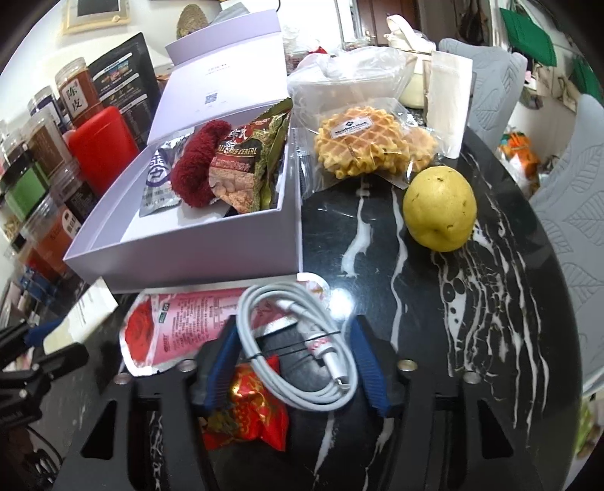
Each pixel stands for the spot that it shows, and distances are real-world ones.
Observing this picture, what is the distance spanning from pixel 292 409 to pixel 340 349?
41 mm

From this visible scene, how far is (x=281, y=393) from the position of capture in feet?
0.29

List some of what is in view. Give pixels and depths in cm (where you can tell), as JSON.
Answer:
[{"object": "yellow pear", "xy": [440, 208], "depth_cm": 11.3}, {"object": "red snack packet", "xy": [245, 416], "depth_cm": 8.4}, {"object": "red pouch", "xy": [181, 317], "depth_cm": 13.7}, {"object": "coiled white cable", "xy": [321, 397]}, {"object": "black marble table", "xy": [491, 340]}]

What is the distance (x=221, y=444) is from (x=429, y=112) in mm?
351

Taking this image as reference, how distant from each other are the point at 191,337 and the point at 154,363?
0.04 metres

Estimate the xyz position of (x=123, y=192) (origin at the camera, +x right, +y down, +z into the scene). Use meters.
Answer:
(-0.220, -0.082, 0.226)

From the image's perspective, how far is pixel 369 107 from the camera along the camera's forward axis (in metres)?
0.19

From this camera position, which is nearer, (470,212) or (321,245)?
(470,212)

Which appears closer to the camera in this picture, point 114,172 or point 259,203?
point 259,203

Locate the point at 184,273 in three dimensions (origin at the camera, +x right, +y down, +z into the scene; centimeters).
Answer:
(-7.8, 1.1, 14.7)

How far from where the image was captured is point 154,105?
0.29 metres

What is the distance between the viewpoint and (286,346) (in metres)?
0.13

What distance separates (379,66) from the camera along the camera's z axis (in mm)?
182

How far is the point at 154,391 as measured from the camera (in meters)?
0.06

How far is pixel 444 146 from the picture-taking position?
21.0 cm

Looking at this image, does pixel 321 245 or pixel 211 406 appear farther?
pixel 321 245

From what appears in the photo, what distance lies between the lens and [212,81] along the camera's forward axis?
26.7 centimetres

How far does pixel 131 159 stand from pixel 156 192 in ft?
0.40
